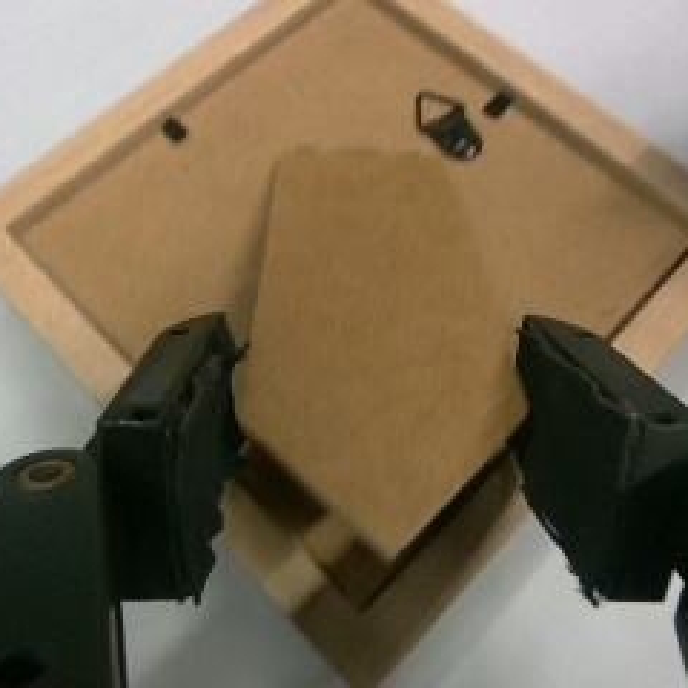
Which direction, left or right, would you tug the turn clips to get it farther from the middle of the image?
left
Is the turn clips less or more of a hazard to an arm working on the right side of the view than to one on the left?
less
